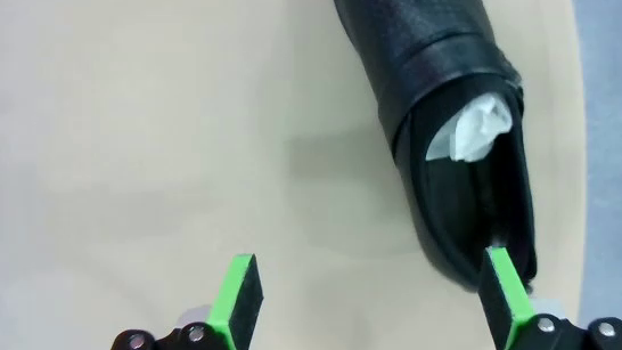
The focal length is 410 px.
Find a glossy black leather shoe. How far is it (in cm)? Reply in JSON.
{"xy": [411, 9], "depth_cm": 18.9}
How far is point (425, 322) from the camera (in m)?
0.31
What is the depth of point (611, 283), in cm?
140.0
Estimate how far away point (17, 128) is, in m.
0.25
